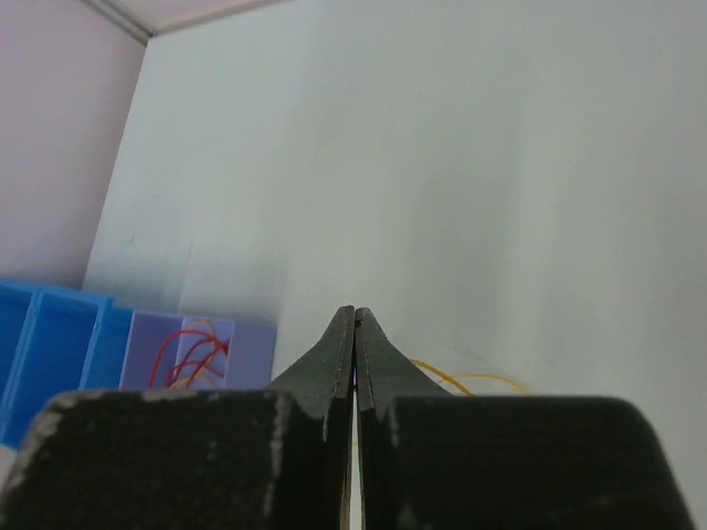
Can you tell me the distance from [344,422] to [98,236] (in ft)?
2.604

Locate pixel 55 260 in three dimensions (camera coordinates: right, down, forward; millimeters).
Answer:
(-513, -13, 724)

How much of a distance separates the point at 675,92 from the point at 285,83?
17.53 inches

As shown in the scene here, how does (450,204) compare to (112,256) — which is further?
(112,256)

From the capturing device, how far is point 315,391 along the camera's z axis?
3.07 inches

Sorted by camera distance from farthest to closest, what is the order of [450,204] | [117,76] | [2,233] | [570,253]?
[117,76] → [2,233] → [450,204] → [570,253]

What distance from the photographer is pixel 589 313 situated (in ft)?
1.183

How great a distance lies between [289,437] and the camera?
0.124ft

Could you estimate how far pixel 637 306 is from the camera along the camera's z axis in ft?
1.132

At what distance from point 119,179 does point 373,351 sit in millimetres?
772

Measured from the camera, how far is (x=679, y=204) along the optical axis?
34.6 centimetres

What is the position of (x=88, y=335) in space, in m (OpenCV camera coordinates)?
(-0.390, 0.097, 0.619)

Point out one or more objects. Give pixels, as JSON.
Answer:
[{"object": "yellow cable", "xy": [482, 375]}]

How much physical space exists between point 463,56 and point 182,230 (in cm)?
43.9

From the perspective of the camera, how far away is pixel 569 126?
40.0cm

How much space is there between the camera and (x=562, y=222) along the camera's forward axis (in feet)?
1.264

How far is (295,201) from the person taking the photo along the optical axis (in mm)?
537

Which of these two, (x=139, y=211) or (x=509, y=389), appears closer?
(x=509, y=389)
